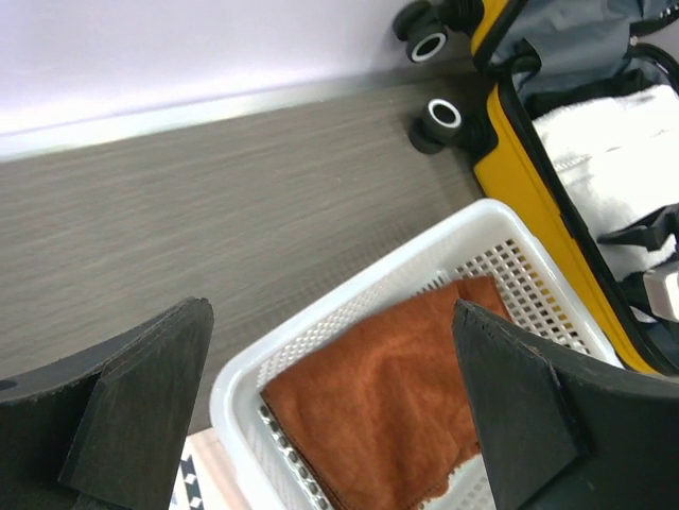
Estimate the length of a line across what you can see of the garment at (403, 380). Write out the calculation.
True span ≈ 16.3 cm
Endpoints: (366, 320), (457, 465)
Apparent span = √((457 - 366)² + (465 - 320)²) = 171 px
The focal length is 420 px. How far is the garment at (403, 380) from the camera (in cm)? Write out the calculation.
Distance from the camera = focal length · true span / apparent span = 420 · 16.3 / 171 = 40.0 cm
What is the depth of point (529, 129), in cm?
47.0
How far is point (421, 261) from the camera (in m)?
0.40
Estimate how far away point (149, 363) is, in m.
0.10
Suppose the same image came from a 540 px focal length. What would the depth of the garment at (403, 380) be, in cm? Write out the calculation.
Distance from the camera = focal length · true span / apparent span = 540 · 16.3 / 171 = 51.5 cm
